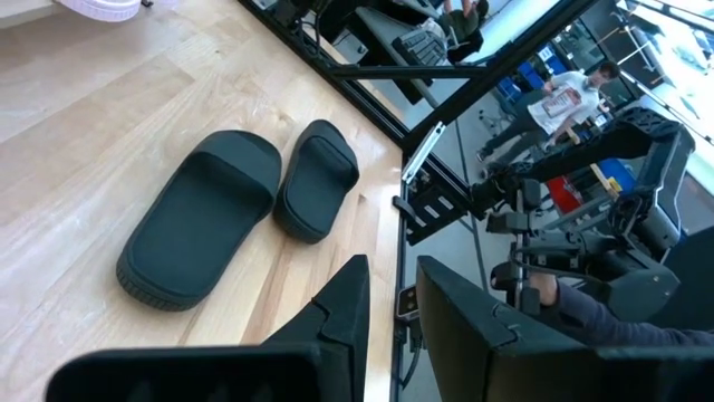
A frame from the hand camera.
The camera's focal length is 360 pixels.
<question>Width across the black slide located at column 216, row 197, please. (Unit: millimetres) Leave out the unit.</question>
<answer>81</answer>
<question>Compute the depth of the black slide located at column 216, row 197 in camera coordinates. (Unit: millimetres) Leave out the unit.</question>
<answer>345</answer>
